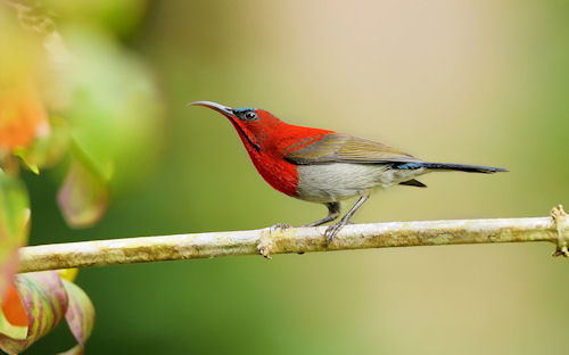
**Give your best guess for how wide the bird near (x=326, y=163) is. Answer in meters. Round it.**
0.04

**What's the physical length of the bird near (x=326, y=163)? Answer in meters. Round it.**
0.13

